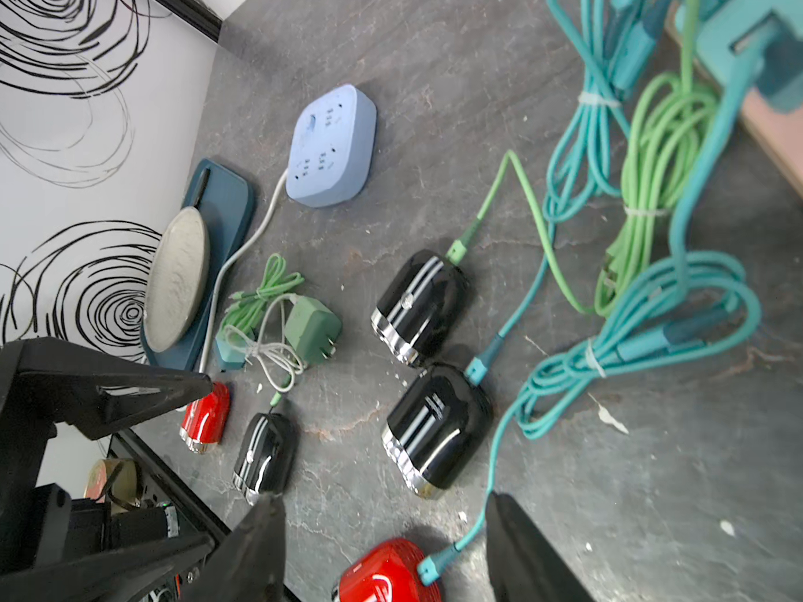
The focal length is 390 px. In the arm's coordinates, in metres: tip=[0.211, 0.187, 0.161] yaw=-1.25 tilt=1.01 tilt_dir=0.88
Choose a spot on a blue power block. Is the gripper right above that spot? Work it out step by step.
Blue power block: at (334, 132)
Where the gripper would land: (574, 474)
Error right in the image: about -0.161 m
Error up in the image: about 0.265 m
Image right, in the arm's axes = (cos(yaw), sin(yaw)) = (cos(-1.25), sin(-1.25)) = (0.315, -0.949)
Image up, in the arm's axes = (-sin(yaw), cos(yaw)) = (0.949, 0.315)
Move = error right * image right + error up * image up = -0.161 * (0.315, -0.949) + 0.265 * (0.949, 0.315) = (0.201, 0.236) m
Target = tip + move = (0.211, 0.187) + (0.201, 0.236) = (0.412, 0.423) m
Distance to move = sqrt(0.201^2 + 0.236^2) = 0.310 m
Lined up (within 0.02 m)? 0.310 >= 0.02, so no
